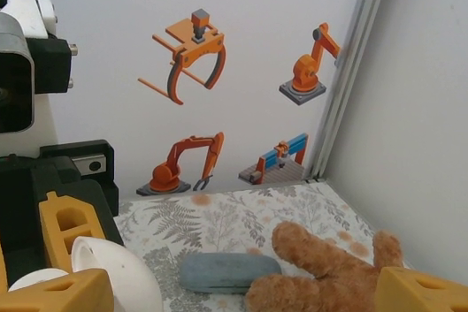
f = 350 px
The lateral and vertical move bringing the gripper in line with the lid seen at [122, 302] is 0.036 metres left and 0.011 metres down.
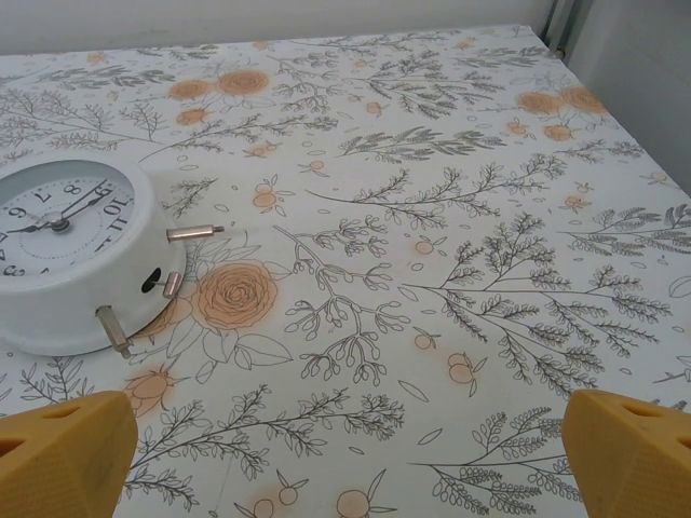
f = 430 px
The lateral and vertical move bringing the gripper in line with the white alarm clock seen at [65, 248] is 0.113 metres left and 0.001 metres up.
